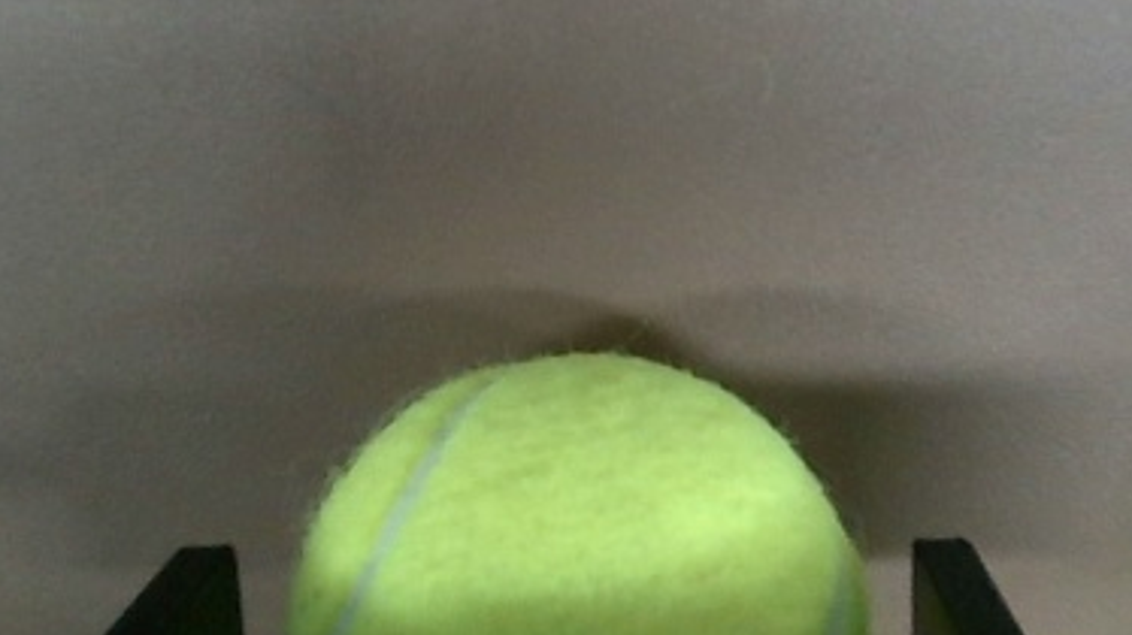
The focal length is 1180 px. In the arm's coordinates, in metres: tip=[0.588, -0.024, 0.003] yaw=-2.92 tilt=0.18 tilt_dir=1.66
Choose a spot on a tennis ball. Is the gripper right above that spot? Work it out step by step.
Tennis ball: at (579, 609)
Spot straight below the gripper: (581, 545)
Offset right in the picture ≈ 0.004 m
Offset up in the picture ≈ 0.028 m, after correcting for the viewing angle (in raw pixels, the point is below the landing spot)
Picture right, in the arm's axes = (cos(yaw), sin(yaw)) = (cos(-2.92), sin(-2.92)) = (-0.976, -0.220)
Picture up, in the arm's axes = (-sin(yaw), cos(yaw)) = (0.220, -0.976)
Move = offset right * picture right + offset up * picture up = 0.004 * (-0.976, -0.220) + 0.028 * (0.220, -0.976) = (0.002, -0.028) m
Goal = tip + move = (0.588, -0.024) + (0.002, -0.028) = (0.590, -0.052) m
Length of the move = sqrt(0.002^2 + (-0.028)^2) = 0.028 m
Lined up (within 0.02 m)? 0.028 >= 0.02, so no
